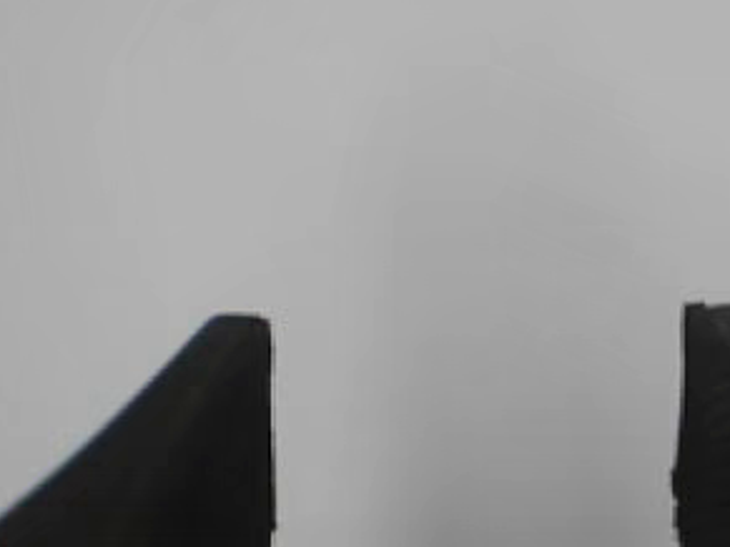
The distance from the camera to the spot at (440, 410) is 38 cm.
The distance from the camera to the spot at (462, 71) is 45 cm.
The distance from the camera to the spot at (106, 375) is 39 cm.
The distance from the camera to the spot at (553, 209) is 41 cm.
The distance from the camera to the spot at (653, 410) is 38 cm.
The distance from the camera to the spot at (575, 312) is 39 cm.
